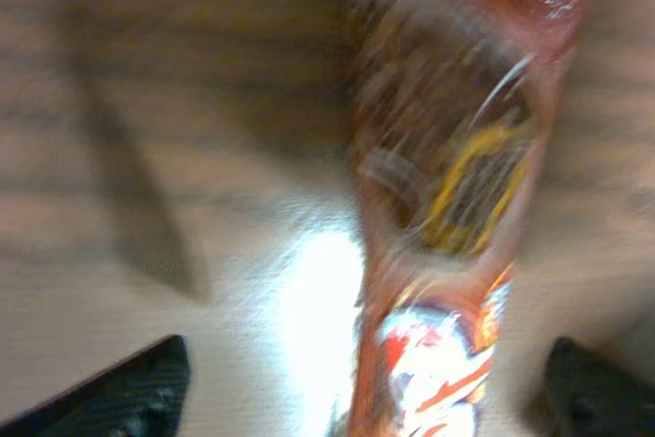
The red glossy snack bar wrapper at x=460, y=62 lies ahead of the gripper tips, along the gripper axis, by 7 millimeters.
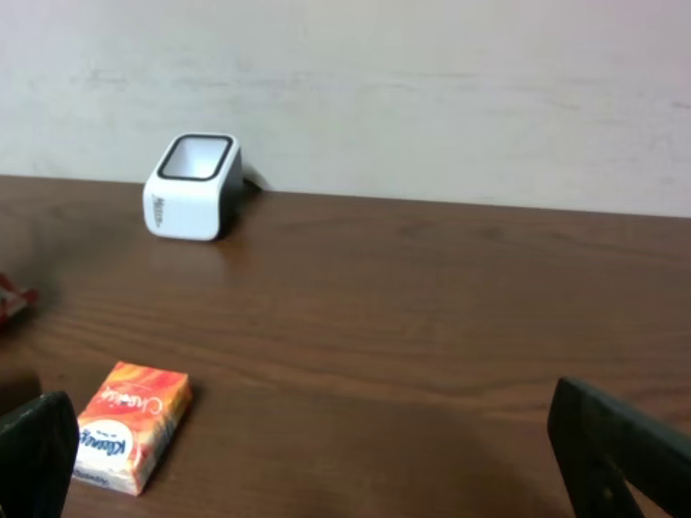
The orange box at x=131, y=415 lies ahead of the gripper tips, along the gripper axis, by 137 millimeters.
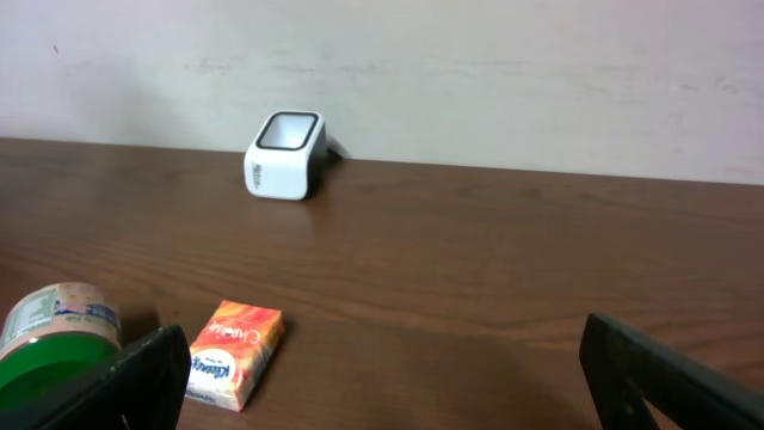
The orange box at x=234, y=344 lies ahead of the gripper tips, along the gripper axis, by 137 millimeters.
